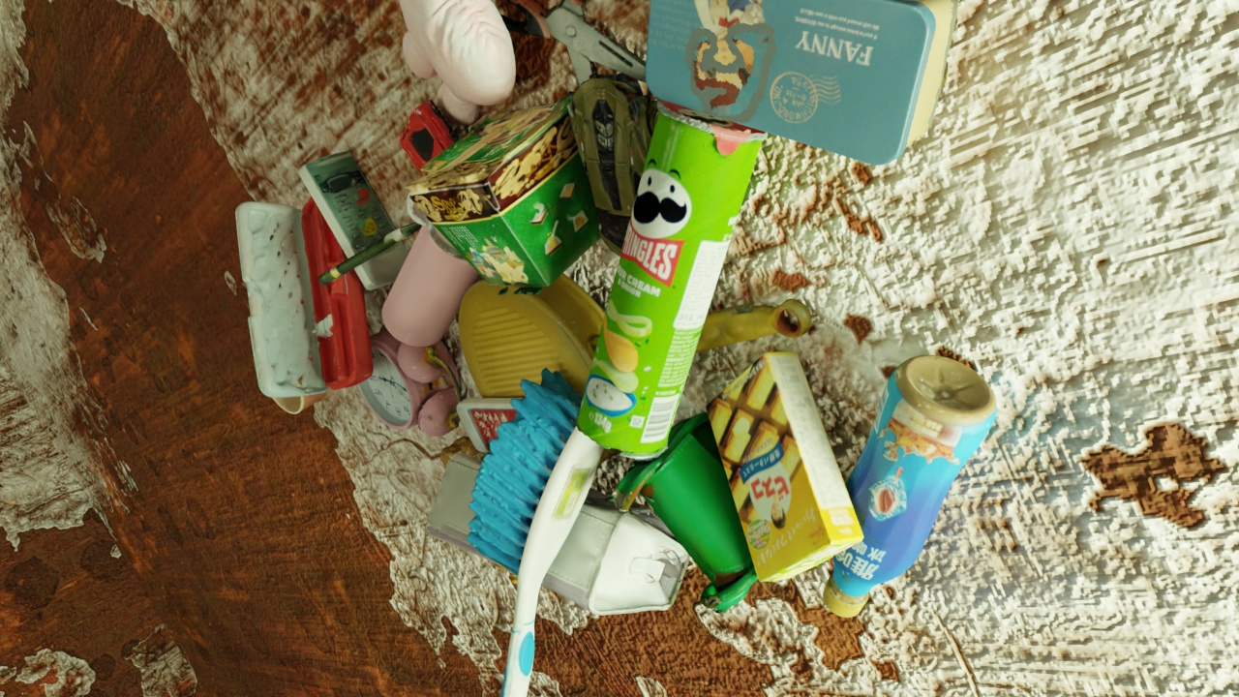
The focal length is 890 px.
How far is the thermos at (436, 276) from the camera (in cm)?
78.8
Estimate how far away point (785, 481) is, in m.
0.606
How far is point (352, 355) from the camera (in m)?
0.935
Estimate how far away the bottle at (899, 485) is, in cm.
59.6
